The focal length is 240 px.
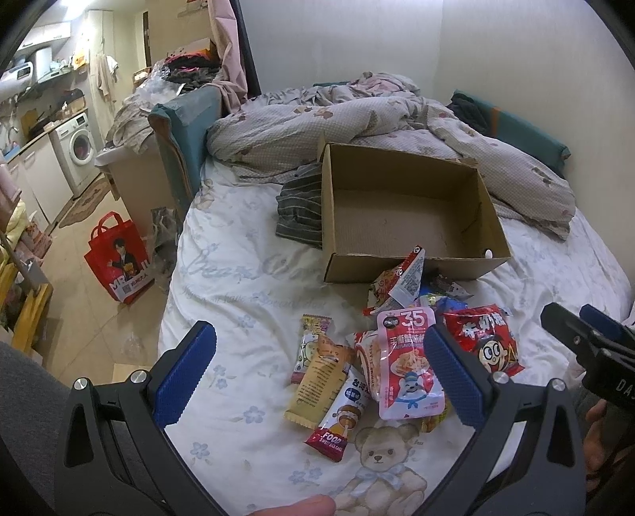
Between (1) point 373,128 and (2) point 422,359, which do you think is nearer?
(2) point 422,359

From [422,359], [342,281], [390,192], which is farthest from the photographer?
[390,192]

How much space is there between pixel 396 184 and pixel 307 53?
141.8 centimetres

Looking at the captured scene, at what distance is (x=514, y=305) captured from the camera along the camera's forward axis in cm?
30.8

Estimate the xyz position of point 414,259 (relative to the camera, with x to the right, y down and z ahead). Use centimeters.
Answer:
(10.3, 0.5, 25.3)

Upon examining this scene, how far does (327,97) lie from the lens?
3.719ft

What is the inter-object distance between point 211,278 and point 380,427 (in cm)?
30.9

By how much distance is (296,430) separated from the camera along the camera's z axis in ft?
0.68

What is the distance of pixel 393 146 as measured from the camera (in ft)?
1.96

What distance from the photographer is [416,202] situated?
0.43m

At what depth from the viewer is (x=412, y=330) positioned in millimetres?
215

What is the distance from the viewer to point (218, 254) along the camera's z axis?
1.266 feet

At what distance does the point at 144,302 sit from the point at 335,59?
176.0cm

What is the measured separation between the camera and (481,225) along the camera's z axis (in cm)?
35.9

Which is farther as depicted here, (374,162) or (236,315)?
(374,162)

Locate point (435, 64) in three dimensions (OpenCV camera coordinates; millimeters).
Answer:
(883, -1439, 1274)

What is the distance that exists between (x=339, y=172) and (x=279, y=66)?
1385 millimetres

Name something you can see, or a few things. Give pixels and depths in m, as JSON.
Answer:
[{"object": "rumpled quilt", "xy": [357, 119], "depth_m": 0.538}, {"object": "pink pouch", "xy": [409, 365], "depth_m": 0.194}, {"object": "red candy bag", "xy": [482, 341], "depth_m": 0.201}, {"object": "tan bar", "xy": [320, 377], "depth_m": 0.228}, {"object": "red-ended cake bar", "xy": [337, 421], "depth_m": 0.199}, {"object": "empty open cardboard box", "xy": [401, 242], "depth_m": 0.393}]
